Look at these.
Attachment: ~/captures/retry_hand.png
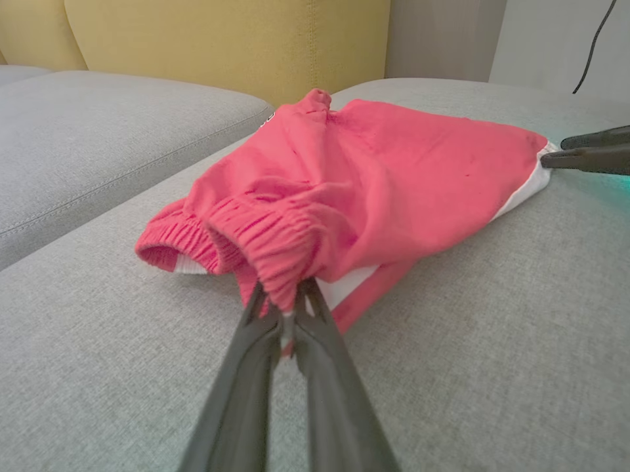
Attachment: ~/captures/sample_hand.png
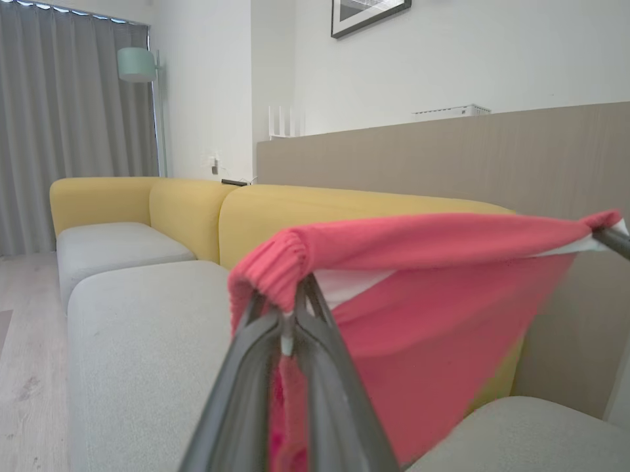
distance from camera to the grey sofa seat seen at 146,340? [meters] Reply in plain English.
I'd estimate 0.661 m.

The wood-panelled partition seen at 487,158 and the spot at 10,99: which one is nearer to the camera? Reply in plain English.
The closer one is the wood-panelled partition seen at 487,158.

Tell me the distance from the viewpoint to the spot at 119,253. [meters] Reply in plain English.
Roughly 1.357 m.

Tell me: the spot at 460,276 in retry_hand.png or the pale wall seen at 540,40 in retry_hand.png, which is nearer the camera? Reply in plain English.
the spot at 460,276 in retry_hand.png

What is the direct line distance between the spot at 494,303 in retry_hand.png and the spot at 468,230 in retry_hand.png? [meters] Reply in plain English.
roughly 0.046 m

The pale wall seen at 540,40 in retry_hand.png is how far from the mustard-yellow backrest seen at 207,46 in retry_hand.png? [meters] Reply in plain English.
Around 0.817 m, point to point.

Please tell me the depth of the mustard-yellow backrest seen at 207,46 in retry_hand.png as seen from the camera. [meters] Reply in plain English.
Maybe 0.753 m.

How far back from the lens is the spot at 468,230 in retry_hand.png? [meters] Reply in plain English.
Somewhere near 0.191 m.

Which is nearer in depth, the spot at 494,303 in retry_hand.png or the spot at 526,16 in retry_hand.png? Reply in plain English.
That would be the spot at 494,303 in retry_hand.png.

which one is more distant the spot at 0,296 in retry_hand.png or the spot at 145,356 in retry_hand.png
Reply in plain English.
The spot at 0,296 in retry_hand.png is farther.

